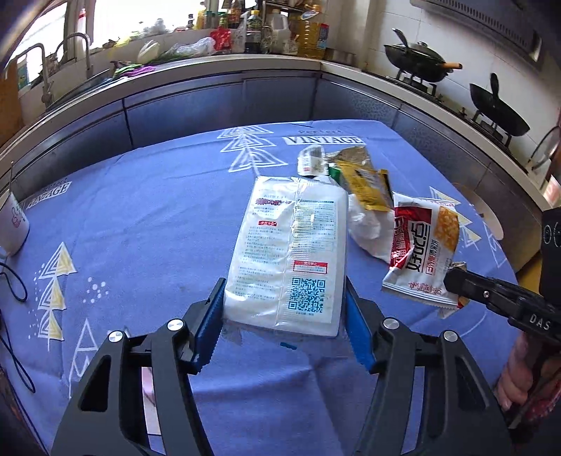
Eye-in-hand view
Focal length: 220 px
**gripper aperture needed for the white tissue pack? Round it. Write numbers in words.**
Six centimetres

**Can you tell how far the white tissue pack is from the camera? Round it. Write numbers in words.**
Ten centimetres

